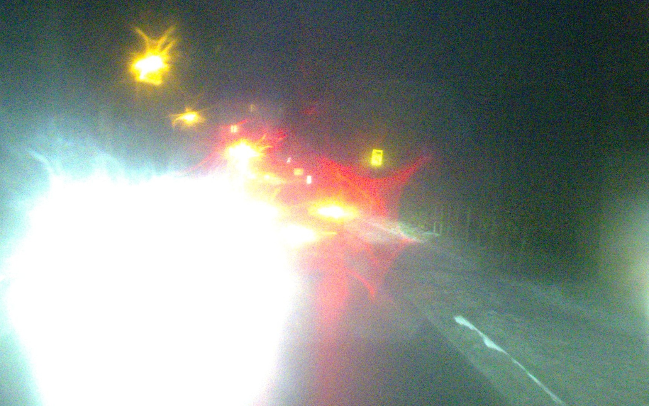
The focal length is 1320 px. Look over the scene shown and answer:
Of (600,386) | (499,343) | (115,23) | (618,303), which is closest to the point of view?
(600,386)

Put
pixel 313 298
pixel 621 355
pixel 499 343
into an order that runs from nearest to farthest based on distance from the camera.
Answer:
pixel 621 355 < pixel 499 343 < pixel 313 298

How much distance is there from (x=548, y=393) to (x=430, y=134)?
151 ft

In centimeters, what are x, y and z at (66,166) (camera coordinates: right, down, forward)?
(-764, -106, 3922)

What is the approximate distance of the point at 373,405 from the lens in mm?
9294

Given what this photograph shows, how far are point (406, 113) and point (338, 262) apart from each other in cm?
3144

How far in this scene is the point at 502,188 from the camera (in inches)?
1634

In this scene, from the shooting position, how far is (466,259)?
27.5 m

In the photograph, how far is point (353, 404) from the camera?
364 inches

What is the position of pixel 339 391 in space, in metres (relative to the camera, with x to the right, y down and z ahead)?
(0.11, 1.39, 9.84)

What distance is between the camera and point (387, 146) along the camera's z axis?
55.4 m

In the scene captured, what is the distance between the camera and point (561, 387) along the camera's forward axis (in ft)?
31.5

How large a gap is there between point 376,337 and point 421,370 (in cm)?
289

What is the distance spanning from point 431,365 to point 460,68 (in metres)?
30.0

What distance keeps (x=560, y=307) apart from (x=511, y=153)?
81.5 feet

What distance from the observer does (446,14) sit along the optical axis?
45060mm

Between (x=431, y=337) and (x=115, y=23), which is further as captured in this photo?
(x=115, y=23)

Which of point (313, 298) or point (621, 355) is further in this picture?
point (313, 298)

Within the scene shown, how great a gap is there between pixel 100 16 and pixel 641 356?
36.4 metres

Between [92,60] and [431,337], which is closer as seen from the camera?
[431,337]

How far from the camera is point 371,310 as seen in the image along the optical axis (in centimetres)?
1639

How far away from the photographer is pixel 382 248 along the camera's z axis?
79.6ft

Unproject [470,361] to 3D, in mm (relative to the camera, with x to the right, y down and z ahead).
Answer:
(1301, 1407, 11823)
